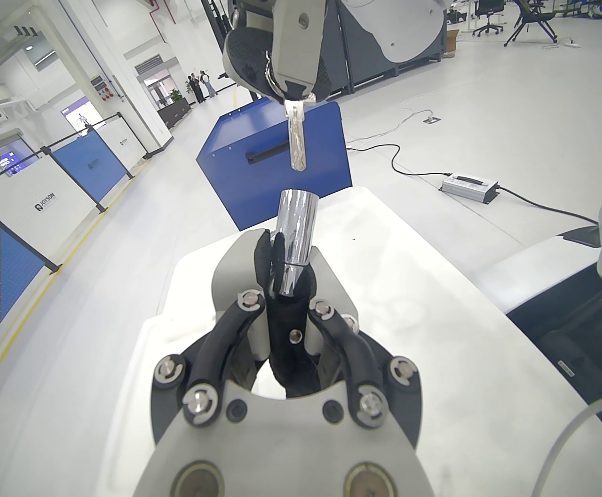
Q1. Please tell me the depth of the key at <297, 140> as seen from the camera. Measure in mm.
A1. 121 millimetres

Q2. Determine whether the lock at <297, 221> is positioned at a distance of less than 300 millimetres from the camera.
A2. yes

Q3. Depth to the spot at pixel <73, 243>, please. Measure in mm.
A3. 3092 millimetres

